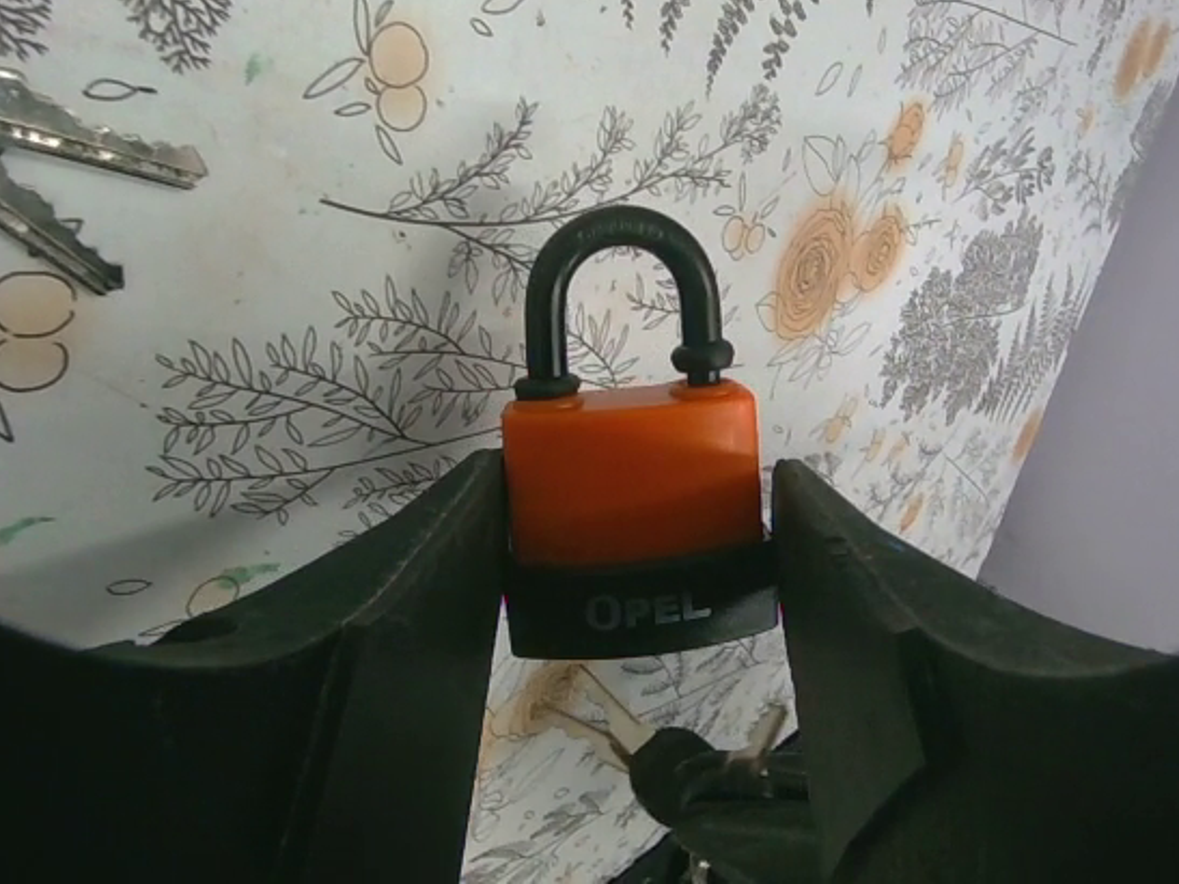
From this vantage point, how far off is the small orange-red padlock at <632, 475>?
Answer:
13.2 cm.
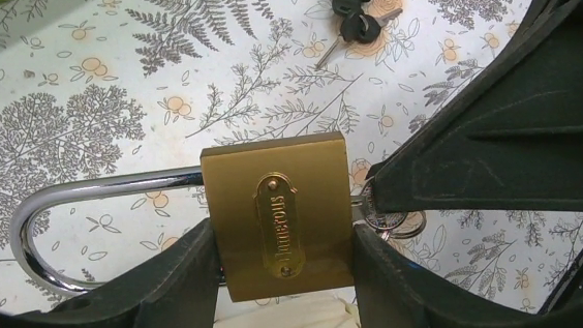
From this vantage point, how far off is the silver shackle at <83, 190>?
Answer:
14.9 cm.
